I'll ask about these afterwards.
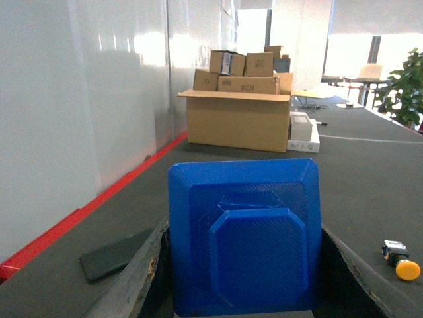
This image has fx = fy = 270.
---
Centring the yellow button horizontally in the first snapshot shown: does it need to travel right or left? Left.
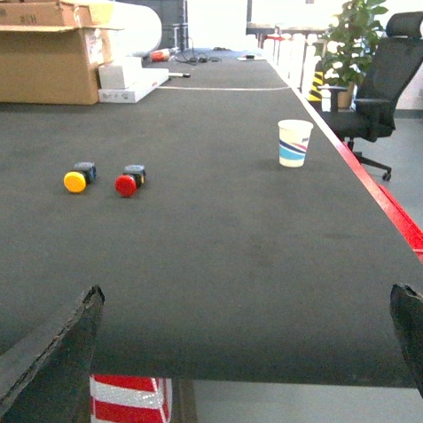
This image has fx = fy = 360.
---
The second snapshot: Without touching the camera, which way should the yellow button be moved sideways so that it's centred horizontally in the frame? Right.
